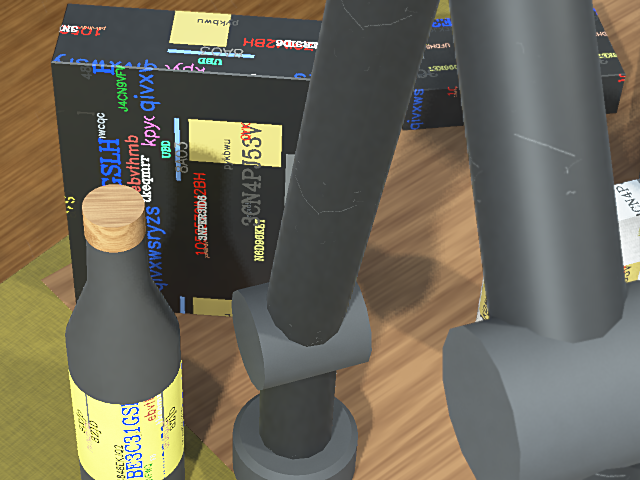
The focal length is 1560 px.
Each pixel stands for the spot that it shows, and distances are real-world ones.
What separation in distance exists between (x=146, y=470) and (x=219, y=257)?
0.545 ft

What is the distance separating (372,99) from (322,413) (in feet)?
0.94

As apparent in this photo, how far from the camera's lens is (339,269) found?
2.462ft

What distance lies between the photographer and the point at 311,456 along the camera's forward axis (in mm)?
895

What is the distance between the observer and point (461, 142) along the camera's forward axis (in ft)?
3.75

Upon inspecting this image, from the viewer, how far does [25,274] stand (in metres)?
1.03

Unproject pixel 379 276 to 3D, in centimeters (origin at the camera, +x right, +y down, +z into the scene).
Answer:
(4.0, 2.4, 104.4)

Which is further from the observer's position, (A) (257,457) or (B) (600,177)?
(A) (257,457)

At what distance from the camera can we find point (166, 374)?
816 millimetres

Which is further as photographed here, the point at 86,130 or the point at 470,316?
the point at 470,316

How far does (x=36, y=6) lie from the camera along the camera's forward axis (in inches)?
96.19

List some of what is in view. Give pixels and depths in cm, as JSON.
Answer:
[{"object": "box", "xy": [184, 137], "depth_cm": 90.4}]

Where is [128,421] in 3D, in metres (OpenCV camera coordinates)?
(-0.101, 0.096, 0.825)

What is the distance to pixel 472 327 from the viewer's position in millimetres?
471

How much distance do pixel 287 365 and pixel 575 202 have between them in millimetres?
377

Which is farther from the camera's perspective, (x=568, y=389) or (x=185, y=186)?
(x=185, y=186)

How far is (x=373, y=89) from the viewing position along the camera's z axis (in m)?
0.62

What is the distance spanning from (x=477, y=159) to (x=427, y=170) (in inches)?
25.58
